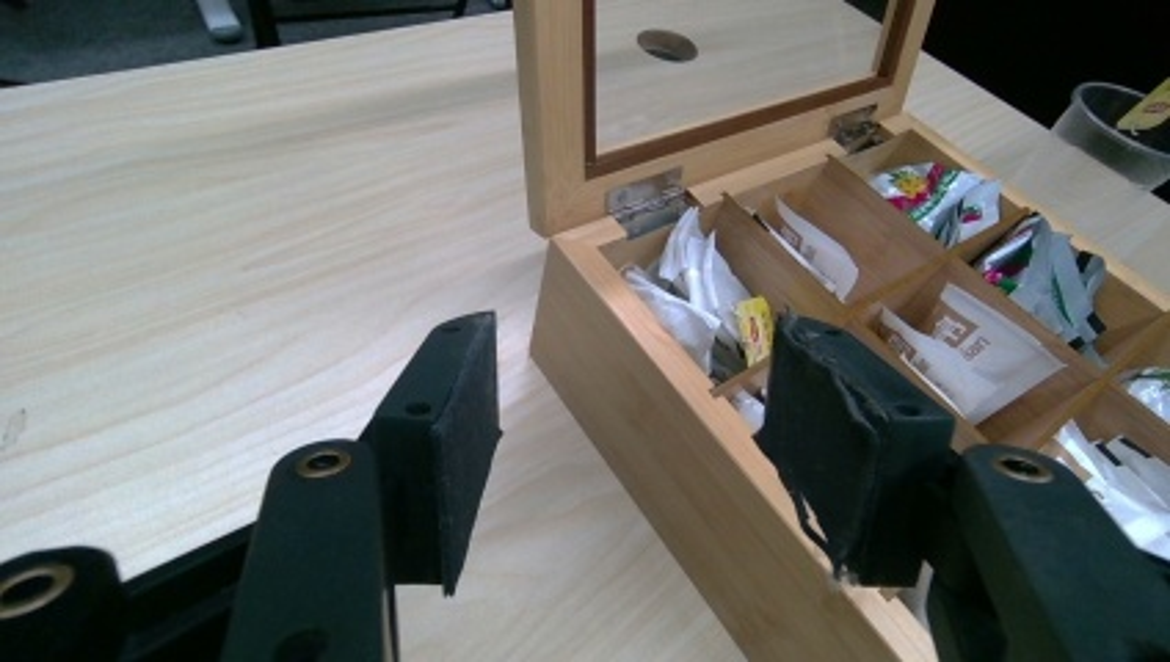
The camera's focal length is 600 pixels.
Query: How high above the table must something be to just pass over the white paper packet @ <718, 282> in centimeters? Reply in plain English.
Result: It reaches 7.6 centimeters.
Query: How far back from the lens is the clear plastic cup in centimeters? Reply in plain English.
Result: It's about 31.1 centimeters away.
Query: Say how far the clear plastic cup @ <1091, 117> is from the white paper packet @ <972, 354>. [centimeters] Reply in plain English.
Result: I get 17.7 centimeters.
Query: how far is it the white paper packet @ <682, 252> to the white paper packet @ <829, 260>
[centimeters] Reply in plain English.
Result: It comes to 7.9 centimeters.
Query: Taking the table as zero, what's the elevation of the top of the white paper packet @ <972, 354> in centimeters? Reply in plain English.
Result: It reaches 6.8 centimeters.
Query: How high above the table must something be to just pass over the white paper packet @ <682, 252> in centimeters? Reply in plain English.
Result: Its top is 7.4 centimeters up.
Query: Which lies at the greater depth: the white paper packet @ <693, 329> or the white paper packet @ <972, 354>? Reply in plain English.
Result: That's the white paper packet @ <972, 354>.
